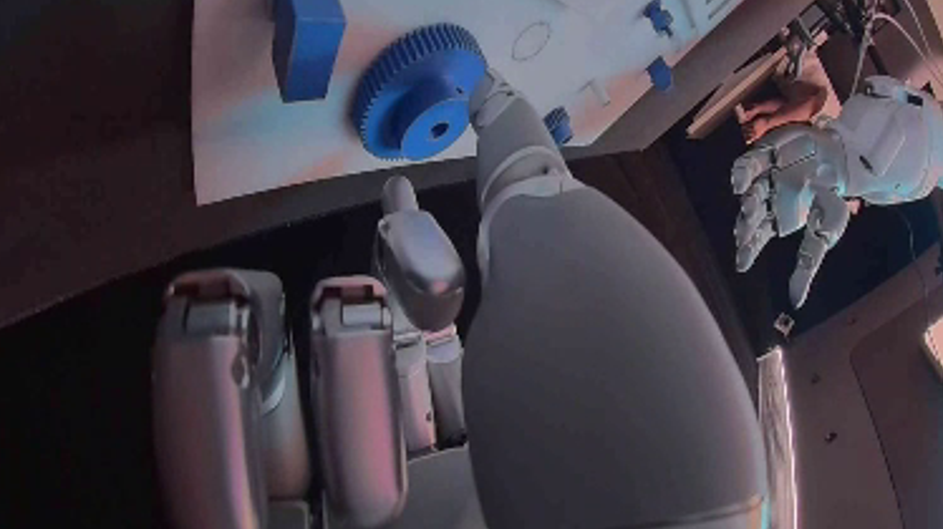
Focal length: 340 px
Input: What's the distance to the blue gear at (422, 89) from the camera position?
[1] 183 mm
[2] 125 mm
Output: [2]
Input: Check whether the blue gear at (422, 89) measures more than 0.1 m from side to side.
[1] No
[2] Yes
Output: [1]
